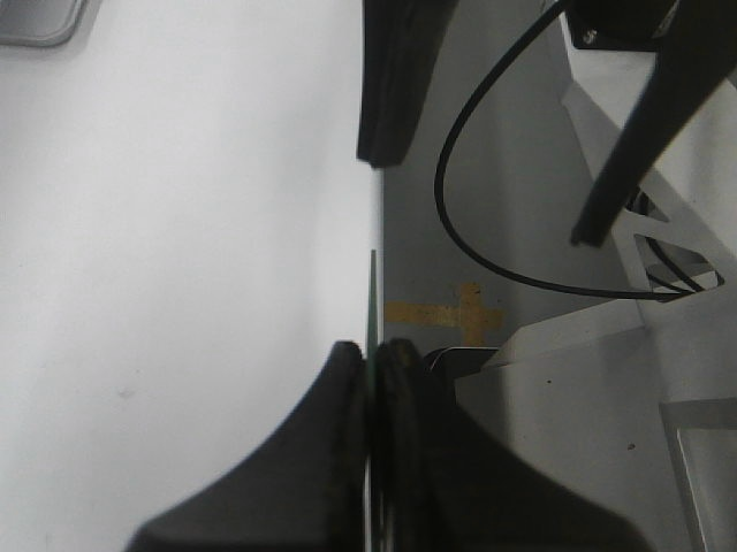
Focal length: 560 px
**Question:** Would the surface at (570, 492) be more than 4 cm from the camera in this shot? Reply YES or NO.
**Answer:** YES

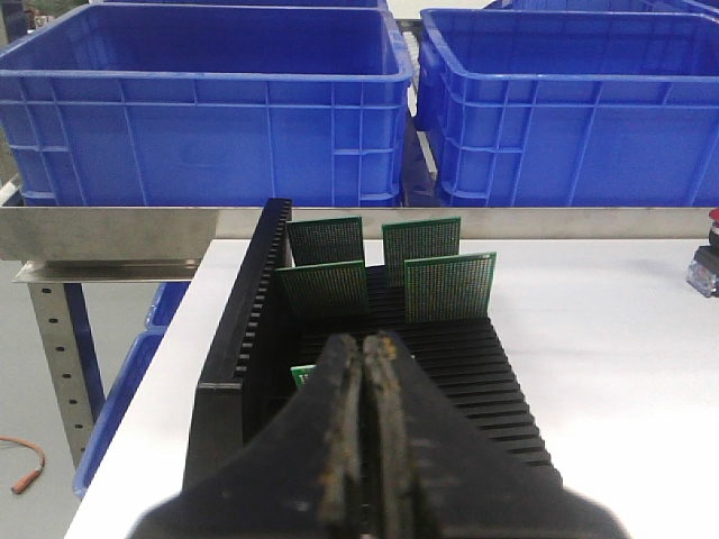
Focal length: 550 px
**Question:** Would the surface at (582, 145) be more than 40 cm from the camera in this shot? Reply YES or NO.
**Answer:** YES

